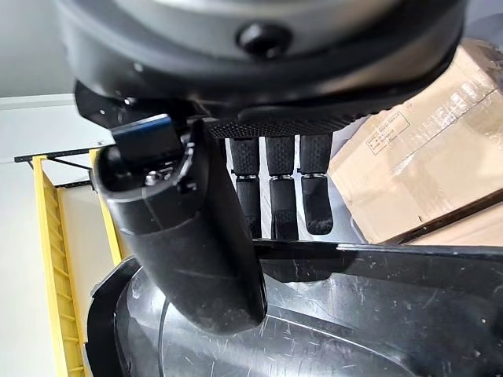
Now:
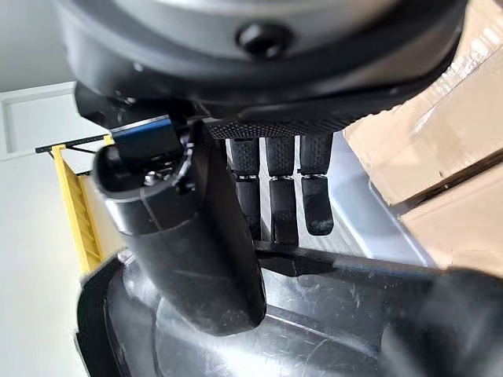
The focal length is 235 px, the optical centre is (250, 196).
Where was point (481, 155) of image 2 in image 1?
[460, 203]
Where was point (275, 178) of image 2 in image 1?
moved
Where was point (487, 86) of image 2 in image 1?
[465, 138]
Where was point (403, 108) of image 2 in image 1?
[384, 151]
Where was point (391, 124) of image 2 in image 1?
[372, 165]
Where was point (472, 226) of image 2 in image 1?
hidden
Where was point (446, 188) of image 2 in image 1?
[425, 230]
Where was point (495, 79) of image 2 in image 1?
[473, 132]
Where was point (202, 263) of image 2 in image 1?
on the gripper
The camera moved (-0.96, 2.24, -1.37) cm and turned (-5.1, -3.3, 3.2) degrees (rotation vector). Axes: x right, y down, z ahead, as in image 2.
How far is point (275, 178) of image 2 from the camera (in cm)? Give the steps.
In image 1: it moved, so can't triangulate
Depth ≈ 15.1 cm
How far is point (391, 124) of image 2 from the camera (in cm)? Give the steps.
In image 1: (372, 165)
Lens distortion: small
Corrected for the turn = (372, 165) rotated by (5.1, 3.3, -3.2) degrees = (389, 134)
Disparity in y = 134 − 124 = 10 px
Pixels from centre = 134 − 196 = -62 px
Depth = (focal length × move down − pixels from centre × move ahead) / disparity = (235 × 2.24 − (-62) × (-1.37)) / 10 = (526.4 − 84.94) / 10 = 441.46 / 10 = 44.1 cm
